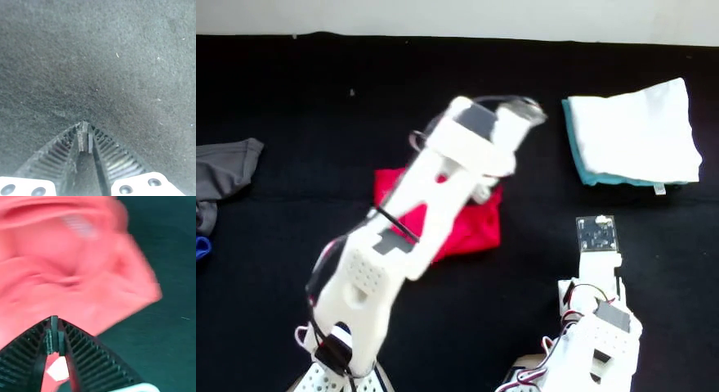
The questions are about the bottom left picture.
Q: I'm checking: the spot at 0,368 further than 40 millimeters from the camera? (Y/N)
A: Y.
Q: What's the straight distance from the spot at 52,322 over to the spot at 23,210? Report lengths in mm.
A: Approx. 69 millimeters.
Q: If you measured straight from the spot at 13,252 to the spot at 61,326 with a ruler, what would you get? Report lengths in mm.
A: Approx. 66 millimeters.
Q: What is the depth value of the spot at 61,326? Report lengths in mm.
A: Approx. 123 millimeters.
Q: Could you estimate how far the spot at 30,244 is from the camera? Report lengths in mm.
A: Approx. 154 millimeters.
